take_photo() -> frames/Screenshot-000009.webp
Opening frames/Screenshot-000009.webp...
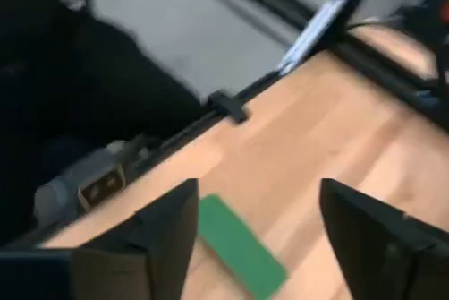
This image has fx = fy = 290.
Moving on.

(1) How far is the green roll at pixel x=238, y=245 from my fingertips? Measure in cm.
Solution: Distance from the claw tips to the green roll at pixel x=238, y=245 is estimated at 17.5 cm.
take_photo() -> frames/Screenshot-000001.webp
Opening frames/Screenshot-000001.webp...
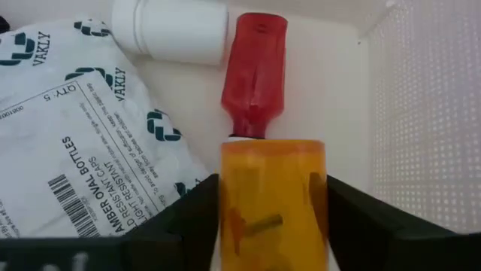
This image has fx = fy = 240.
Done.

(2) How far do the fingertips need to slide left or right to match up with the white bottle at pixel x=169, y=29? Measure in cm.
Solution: Relative to the jaws, the side-to-side position of the white bottle at pixel x=169, y=29 is 5.6 cm left.
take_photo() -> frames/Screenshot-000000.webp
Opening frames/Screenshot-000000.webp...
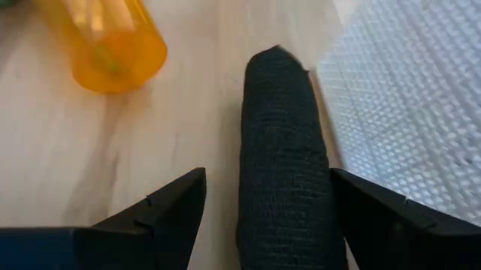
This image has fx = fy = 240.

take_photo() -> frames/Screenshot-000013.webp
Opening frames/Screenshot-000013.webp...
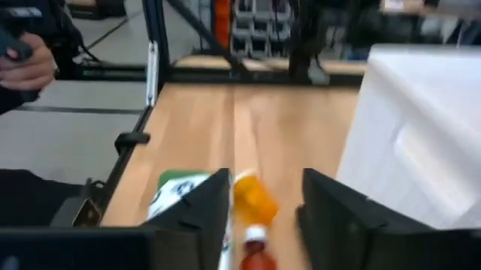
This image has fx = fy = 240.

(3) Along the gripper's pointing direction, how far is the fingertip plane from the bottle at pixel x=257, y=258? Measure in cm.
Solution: Counting only the direction the gripper points, the bottle at pixel x=257, y=258 is ahead of the jaw tips by 11.2 cm.
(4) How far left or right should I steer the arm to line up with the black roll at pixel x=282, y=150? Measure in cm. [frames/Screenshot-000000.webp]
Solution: The arm's lateral step to align the jaws with the black roll at pixel x=282, y=150 is 0.5 cm right.
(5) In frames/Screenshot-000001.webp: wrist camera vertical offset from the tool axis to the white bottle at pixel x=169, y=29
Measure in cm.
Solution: In the end effector frame, the vertical misalignment between the approach axis and the white bottle at pixel x=169, y=29 is 6.7 cm up.
